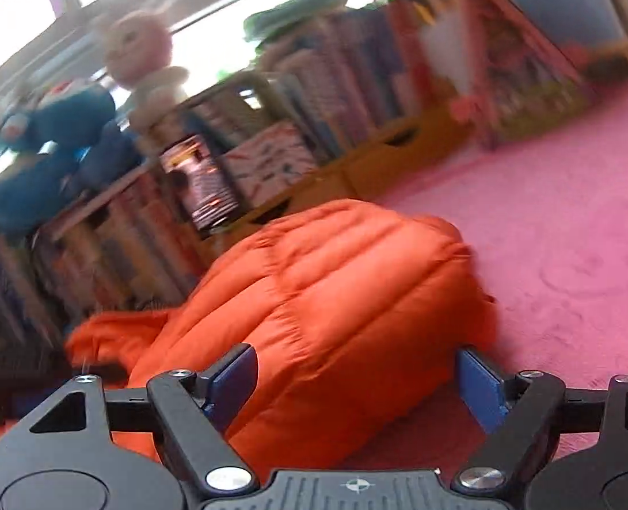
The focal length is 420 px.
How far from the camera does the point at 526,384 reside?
0.09 m

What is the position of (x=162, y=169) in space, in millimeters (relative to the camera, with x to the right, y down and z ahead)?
(-242, -134, 650)

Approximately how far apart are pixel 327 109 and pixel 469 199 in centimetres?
32.1

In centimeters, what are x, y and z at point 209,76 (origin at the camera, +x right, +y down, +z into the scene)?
(-18.8, -30.9, 69.9)

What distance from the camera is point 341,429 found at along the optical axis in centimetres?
16.9

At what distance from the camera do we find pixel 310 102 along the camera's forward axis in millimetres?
654

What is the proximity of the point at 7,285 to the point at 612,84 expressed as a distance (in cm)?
99.0

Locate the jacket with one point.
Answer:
(324,314)

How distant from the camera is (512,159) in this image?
0.47 m

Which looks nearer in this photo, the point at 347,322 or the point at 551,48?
the point at 347,322

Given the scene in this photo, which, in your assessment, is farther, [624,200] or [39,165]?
[39,165]

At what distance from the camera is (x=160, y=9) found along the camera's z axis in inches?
27.70

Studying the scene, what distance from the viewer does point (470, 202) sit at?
0.41 meters

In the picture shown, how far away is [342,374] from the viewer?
0.524 ft

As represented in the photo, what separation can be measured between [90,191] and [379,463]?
63.3 cm

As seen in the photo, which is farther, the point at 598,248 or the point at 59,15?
the point at 59,15

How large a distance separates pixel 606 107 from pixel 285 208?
1.575 ft

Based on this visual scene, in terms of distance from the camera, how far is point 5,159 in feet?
2.00
